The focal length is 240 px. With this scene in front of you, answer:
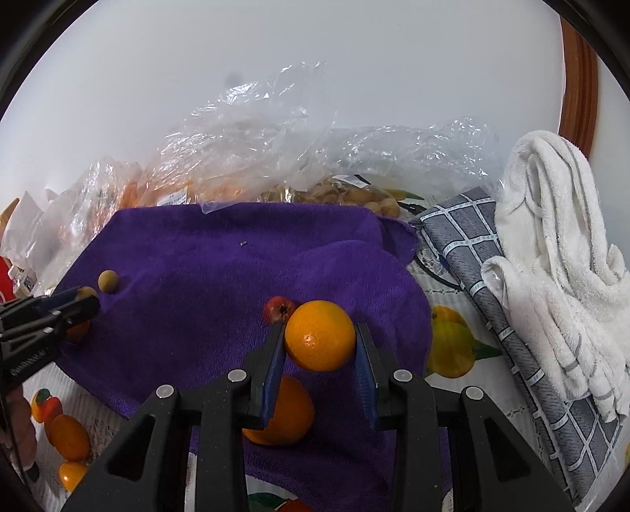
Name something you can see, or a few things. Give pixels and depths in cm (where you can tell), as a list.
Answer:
- grey checked cloth [486,293]: 15.1 cm
- white towel [559,236]
- orange [319,335]: 10.0 cm
- red fruit [279,309]: 15.6 cm

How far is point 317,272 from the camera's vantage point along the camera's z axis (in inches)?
7.17

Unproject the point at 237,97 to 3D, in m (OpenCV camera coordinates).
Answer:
(-0.096, -0.199, 0.220)

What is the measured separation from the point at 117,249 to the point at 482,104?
52.6 centimetres

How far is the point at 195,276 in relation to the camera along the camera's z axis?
201 mm

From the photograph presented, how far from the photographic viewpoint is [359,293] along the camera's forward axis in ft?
0.511

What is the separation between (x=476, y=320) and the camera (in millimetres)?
170

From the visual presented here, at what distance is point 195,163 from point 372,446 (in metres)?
0.325

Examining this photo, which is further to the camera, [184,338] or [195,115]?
[195,115]

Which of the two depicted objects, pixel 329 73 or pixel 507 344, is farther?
pixel 329 73

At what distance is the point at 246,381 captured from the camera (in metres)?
0.073

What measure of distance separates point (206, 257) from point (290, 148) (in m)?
0.141

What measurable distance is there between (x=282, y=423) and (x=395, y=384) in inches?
2.21

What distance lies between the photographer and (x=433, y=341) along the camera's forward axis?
0.524 feet

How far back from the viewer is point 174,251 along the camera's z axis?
0.228 m

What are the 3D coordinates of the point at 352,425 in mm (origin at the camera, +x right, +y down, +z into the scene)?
(15, 74, 96)

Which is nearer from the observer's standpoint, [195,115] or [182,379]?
[182,379]

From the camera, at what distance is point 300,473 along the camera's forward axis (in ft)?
0.248
